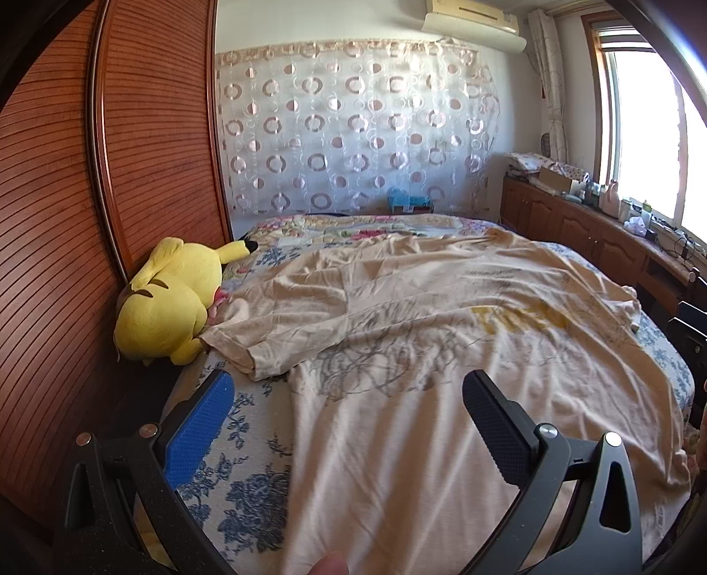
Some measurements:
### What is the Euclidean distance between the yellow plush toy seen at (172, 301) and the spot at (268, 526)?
Roughly 54.8 cm.

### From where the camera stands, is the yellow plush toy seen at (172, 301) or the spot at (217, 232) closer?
The yellow plush toy seen at (172, 301).

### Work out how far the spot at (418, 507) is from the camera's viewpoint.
Roughly 12.1 cm.

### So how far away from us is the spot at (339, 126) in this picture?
Roughly 170.5 cm.

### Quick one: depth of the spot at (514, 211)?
Roughly 180.0 cm.

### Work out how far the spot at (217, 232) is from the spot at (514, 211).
Roughly 207.8 cm.

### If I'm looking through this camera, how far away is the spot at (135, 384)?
Roughly 49.5 cm.

